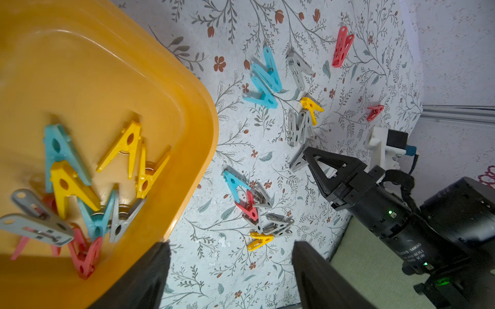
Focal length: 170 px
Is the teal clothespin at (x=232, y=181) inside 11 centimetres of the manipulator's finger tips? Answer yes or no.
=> no
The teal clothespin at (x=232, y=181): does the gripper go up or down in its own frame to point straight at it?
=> Go down.
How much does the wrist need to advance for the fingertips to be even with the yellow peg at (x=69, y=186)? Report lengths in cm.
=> 5.9 centimetres more.
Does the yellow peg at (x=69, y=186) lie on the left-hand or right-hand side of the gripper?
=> Left, as far as I can tell.
